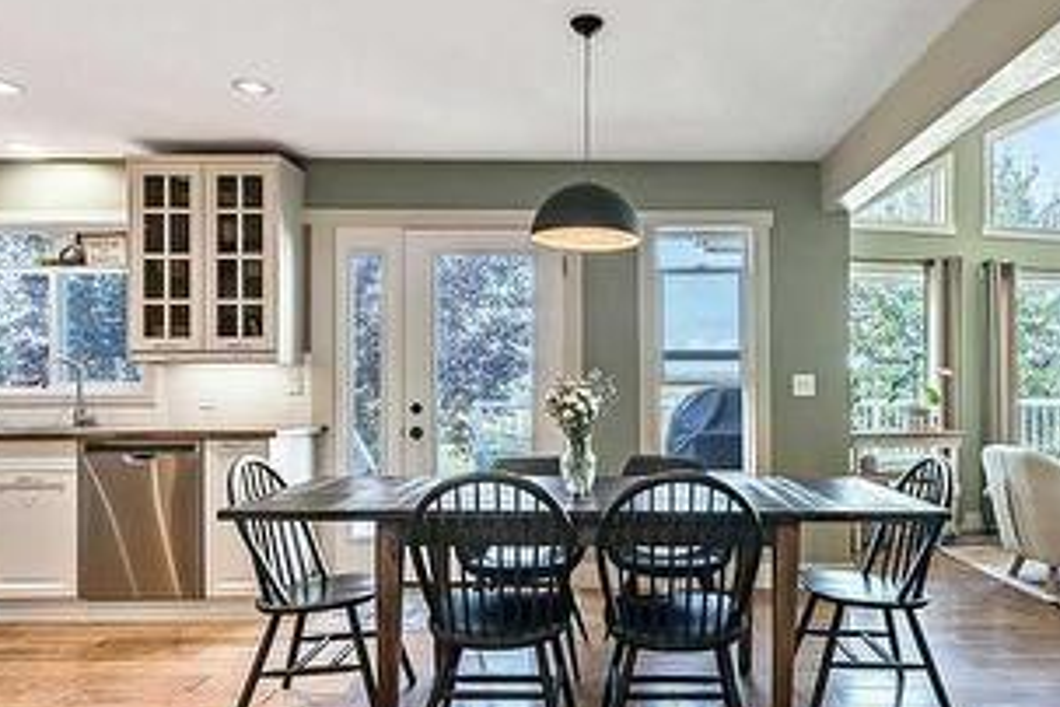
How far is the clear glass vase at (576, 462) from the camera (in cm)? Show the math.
Edge pixels: (578, 435), (578, 499)
Real size ≈ 23.1 cm
Apparent size = 499 − 435 = 64 px
Focal length ≈ 950 px
Distance from the camera = focal length × real size ÷ apparent size = 950 × 23.1 ÷ 64 = 342.9 cm
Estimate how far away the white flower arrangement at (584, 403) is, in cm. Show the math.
Edge pixels: (603, 371), (556, 426)
Real size ≈ 25.9 cm
Apparent size = √((603 − 556)² + (426 − 371)²) = 72 px
Distance from the camera = focal length × real size ÷ apparent size = 950 × 25.9 ÷ 72 = 341.7 cm
